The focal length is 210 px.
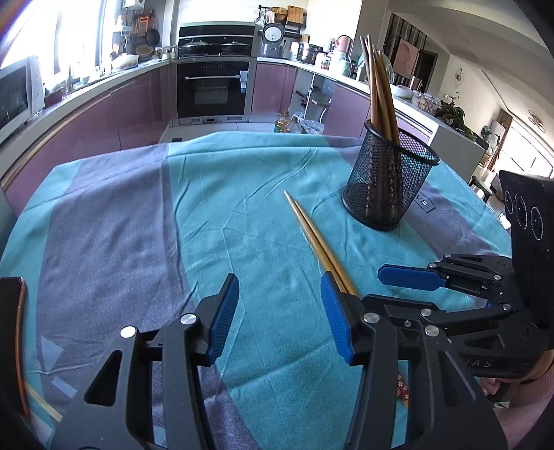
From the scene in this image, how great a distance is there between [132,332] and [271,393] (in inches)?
3.47

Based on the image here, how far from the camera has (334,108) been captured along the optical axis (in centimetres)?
124.9

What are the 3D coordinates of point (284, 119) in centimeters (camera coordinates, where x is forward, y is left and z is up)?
(178.5, -5.9, 93.1)

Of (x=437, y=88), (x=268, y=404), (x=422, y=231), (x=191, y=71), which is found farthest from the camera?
(x=437, y=88)

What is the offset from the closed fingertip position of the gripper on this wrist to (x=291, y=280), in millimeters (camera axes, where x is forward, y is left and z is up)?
(28, -10, -10)

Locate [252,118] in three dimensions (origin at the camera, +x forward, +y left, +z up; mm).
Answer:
(2272, 300, 1211)

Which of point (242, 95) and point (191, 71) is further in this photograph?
point (242, 95)

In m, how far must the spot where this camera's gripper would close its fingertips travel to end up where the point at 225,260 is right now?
0.052

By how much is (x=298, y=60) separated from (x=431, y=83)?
324.1 cm

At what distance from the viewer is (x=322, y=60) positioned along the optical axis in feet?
4.803

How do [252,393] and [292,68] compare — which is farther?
[292,68]

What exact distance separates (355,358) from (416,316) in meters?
0.049

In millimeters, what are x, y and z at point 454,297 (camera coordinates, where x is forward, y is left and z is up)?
(156, -186, -79)

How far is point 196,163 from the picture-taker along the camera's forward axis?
0.785ft

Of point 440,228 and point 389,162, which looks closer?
point 389,162

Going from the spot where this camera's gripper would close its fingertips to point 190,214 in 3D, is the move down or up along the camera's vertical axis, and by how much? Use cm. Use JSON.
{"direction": "up", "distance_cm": 4.2}

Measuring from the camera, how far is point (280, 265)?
0.546 feet

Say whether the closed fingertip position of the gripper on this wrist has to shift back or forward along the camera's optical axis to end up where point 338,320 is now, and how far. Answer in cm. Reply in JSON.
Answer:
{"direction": "back", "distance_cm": 4.4}

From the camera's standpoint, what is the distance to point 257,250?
17.3cm

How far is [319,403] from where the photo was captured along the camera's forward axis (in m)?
0.095

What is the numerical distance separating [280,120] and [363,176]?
5.966 feet

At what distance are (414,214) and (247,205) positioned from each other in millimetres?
220

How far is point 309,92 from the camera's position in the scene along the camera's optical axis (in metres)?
1.617

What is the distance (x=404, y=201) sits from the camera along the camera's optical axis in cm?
19.0

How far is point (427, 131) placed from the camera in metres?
0.607

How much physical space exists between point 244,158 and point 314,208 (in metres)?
0.111

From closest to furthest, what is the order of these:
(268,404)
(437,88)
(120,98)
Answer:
1. (268,404)
2. (120,98)
3. (437,88)
